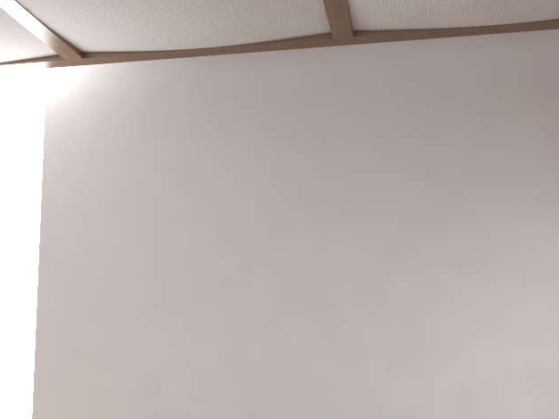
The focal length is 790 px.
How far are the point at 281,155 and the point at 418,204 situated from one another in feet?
2.48

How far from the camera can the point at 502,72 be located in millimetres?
4139

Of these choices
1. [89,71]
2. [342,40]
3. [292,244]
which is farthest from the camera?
[89,71]

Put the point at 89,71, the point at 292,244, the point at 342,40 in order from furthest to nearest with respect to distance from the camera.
the point at 89,71, the point at 292,244, the point at 342,40

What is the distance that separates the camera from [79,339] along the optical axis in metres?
4.27

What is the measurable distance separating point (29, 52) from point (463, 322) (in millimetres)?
2589

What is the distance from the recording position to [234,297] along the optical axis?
4170 millimetres

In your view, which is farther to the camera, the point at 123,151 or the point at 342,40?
the point at 123,151

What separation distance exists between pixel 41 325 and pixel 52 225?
0.56m

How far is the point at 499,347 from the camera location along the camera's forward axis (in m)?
3.93

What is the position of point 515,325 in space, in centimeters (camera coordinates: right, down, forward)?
(114, 56, 393)

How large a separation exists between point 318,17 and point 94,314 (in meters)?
1.98

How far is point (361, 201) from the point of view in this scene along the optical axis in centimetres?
415

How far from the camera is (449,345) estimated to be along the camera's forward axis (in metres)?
3.96

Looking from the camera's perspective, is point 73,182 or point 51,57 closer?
point 51,57

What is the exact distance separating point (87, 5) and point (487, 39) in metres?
2.05

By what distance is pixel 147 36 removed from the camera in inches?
148

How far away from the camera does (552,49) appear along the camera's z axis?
4.12m

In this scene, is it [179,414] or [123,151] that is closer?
[179,414]

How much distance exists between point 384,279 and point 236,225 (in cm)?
82

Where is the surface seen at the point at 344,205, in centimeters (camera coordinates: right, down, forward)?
(33, -2, 415)

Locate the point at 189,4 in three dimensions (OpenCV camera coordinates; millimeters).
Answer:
(-380, -869, 3347)

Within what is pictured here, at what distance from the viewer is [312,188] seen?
4.20m
